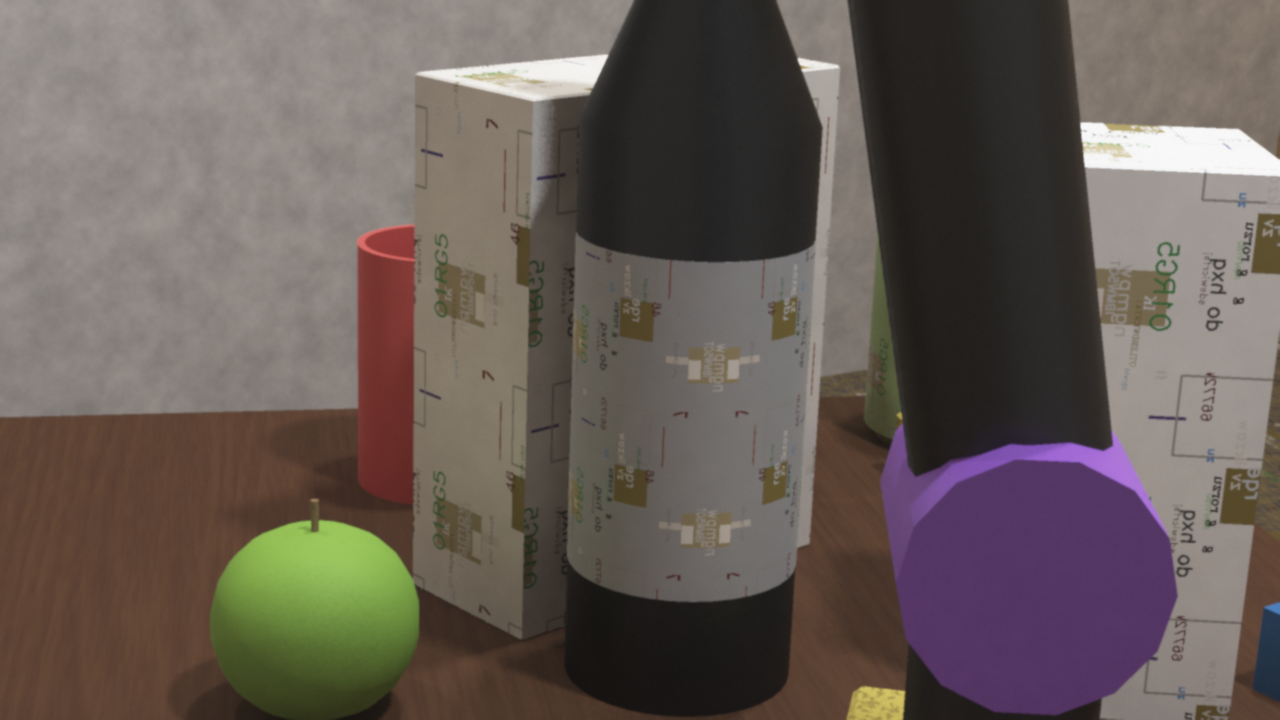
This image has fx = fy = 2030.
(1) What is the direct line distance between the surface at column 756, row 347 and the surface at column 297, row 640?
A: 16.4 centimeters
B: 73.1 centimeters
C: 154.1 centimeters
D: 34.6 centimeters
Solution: A: 16.4 centimeters
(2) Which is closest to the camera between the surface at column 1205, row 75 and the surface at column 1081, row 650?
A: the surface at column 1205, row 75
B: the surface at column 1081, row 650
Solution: B: the surface at column 1081, row 650
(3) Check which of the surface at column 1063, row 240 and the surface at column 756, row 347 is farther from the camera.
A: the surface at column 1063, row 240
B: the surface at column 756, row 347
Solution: B: the surface at column 756, row 347
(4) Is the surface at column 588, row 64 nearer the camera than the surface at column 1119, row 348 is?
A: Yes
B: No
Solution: B: No
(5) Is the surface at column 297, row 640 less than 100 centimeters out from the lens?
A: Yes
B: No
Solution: A: Yes
